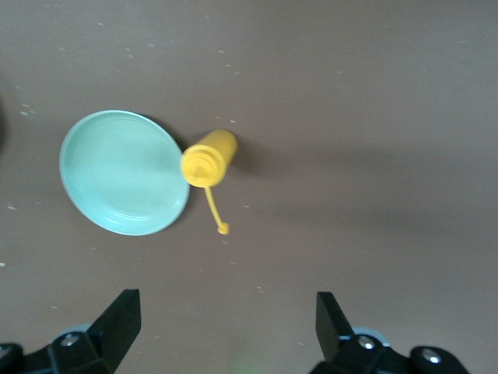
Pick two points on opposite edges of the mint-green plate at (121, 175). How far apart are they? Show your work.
Actual span ≈ 19.7 cm
Edges: (124, 111), (124, 234)
Span in the image = 234 - 111 = 123 px
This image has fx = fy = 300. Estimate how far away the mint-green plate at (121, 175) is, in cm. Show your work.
Distance from the camera = focal length · actual span / span in the image = 300 · 19.7 / 123 = 48.0 cm
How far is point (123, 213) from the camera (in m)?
0.497
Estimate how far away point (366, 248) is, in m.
0.499
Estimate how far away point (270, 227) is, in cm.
49.7
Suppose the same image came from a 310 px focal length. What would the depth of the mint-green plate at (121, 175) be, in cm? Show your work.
Distance from the camera = focal length · actual span / span in the image = 310 · 19.7 / 123 = 49.7 cm
